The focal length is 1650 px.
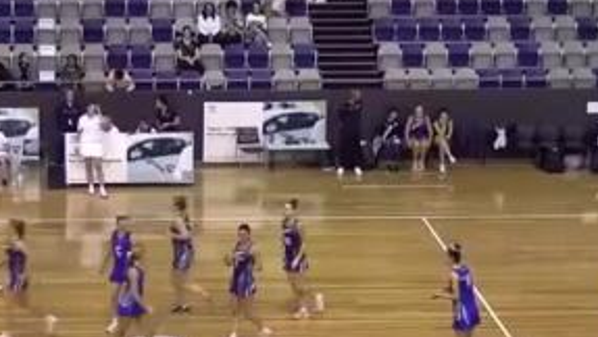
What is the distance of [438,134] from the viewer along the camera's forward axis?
31467 mm

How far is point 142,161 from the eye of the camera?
29.2 m

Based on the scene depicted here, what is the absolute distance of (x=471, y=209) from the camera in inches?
1088

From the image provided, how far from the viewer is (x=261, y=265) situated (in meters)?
23.3

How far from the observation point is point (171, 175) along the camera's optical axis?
2928 centimetres

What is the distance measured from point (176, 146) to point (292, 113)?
322 cm

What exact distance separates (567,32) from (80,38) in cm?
990

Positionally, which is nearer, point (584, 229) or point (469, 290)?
point (469, 290)

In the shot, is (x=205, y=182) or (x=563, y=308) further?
(x=205, y=182)

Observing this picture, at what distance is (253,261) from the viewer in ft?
62.5

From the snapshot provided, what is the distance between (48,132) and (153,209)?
4.60 meters

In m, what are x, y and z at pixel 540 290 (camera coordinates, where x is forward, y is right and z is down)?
(22.27, 3.20, 1.62)

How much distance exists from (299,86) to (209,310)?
38.6 feet

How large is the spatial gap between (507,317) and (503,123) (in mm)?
12049

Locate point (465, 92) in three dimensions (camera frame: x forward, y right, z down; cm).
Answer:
(3233, 320, -147)

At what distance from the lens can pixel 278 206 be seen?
2747 centimetres

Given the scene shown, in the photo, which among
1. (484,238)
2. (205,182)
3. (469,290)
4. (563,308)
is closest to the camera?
(469,290)

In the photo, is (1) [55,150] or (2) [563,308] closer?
(2) [563,308]

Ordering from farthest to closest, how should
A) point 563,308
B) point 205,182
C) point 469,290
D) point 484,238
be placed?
point 205,182 > point 484,238 > point 563,308 > point 469,290

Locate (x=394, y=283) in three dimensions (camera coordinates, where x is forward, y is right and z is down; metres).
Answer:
(22.38, 1.28, 1.56)

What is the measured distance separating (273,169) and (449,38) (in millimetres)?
5109

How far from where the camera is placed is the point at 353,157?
103ft

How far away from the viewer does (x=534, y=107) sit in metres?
32.6
